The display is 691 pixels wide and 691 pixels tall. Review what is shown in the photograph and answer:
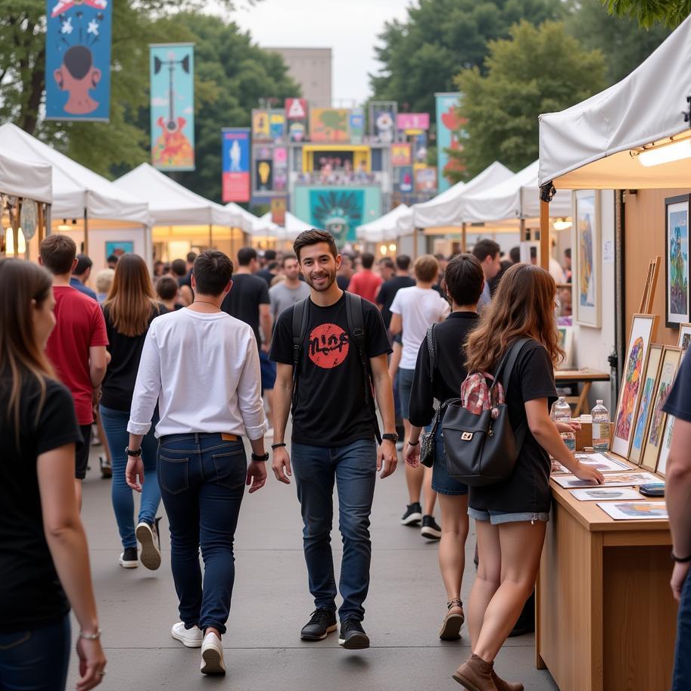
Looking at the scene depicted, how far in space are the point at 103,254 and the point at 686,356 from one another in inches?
659

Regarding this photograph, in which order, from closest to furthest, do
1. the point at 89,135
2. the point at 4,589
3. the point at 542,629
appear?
the point at 4,589, the point at 542,629, the point at 89,135

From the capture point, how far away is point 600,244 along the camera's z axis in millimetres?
9109

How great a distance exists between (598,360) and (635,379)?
384 centimetres

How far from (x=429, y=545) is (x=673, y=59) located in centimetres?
449

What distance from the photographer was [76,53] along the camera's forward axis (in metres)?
14.5

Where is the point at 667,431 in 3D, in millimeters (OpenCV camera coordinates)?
(1403, 375, 4887)

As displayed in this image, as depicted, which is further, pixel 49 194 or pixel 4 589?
pixel 49 194

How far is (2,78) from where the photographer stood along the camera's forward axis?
23.3 m

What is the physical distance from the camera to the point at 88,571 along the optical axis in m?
2.67

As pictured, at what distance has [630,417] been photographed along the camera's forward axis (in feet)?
18.2

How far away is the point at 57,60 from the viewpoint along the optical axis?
14.6 metres

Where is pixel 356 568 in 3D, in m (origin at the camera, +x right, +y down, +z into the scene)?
(0.05, 1.05, 5.30)

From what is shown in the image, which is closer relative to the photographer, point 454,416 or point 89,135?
point 454,416

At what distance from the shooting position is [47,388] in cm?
259

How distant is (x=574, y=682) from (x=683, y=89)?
7.28ft

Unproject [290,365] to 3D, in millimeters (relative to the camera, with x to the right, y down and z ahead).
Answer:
(-268, 95, 5433)

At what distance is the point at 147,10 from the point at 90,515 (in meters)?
19.7

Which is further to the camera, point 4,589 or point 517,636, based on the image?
point 517,636

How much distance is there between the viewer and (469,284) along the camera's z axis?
18.4 ft

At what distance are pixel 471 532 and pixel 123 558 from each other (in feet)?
8.32

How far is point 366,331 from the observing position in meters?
5.36

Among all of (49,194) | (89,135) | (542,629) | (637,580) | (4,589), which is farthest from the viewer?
(89,135)
